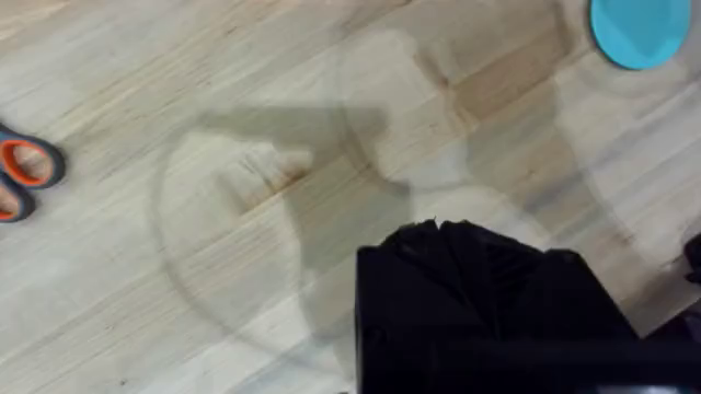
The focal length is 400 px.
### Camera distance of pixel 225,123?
0.367 metres

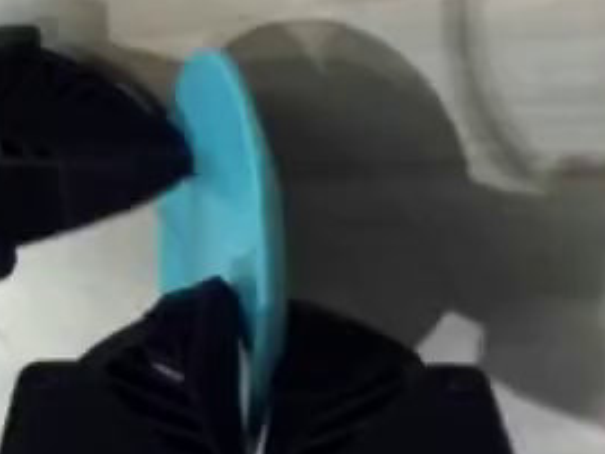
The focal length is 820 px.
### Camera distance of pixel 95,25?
0.255 metres

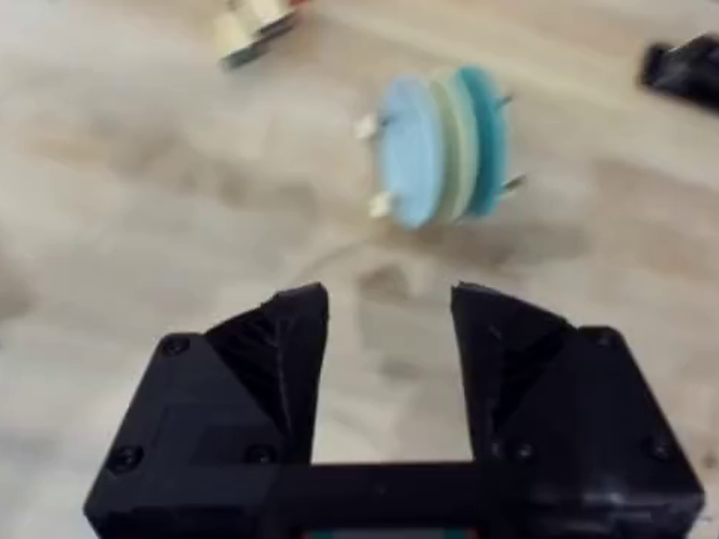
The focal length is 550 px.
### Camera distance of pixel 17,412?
0.457 metres

